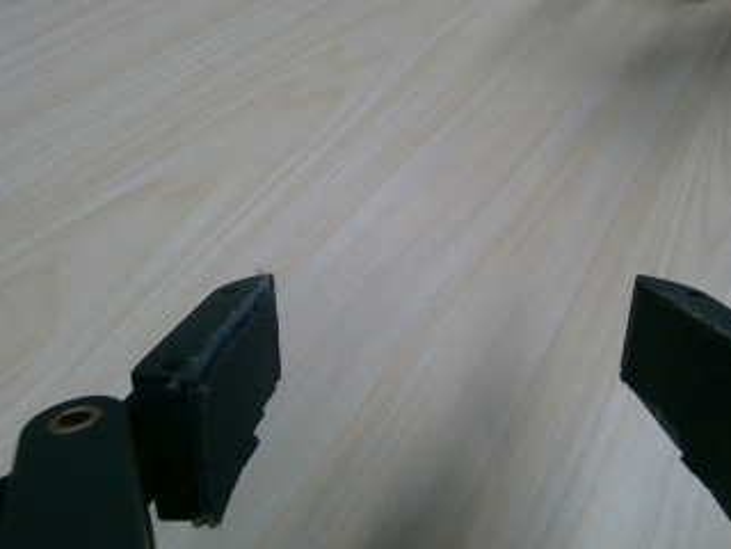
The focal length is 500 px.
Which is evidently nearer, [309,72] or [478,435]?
[478,435]

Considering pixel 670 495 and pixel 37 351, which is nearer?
pixel 670 495

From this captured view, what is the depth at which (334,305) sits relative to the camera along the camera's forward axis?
0.163 m

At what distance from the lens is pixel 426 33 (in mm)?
257

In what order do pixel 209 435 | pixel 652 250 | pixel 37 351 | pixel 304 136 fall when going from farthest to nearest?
pixel 304 136, pixel 652 250, pixel 37 351, pixel 209 435

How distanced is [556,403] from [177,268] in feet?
0.423

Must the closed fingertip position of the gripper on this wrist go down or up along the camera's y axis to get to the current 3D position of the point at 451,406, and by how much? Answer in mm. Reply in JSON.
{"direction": "down", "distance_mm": 31}

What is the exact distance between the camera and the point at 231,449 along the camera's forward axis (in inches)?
3.07

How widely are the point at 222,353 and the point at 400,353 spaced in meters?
0.086

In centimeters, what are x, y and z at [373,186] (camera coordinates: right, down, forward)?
(0.4, -3.4, 19.4)

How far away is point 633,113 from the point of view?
0.740 feet

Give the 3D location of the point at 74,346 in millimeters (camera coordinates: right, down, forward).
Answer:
(-86, 21, 154)

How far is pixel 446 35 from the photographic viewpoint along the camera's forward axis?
0.843 feet

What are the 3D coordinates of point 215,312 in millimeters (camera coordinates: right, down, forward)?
(-24, 6, 84)

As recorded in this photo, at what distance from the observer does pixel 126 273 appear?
0.169 m

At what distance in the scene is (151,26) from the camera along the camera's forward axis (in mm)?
251

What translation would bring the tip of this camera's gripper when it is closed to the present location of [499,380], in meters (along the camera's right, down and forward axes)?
(0.021, 0.025, 0.037)

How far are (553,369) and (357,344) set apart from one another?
0.062 m

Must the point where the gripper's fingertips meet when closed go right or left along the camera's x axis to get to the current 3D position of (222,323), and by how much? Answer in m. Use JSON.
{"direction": "left", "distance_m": 0.042}

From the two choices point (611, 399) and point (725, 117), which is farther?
point (725, 117)

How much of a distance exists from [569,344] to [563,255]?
37 mm

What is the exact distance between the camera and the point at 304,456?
0.136 m

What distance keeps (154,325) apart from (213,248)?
1.29 inches

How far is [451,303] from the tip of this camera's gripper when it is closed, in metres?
0.053

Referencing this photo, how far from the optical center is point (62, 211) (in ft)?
0.600

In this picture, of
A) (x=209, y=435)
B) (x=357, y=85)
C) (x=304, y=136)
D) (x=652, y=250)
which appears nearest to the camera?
(x=209, y=435)

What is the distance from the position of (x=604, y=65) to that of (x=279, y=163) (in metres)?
0.177
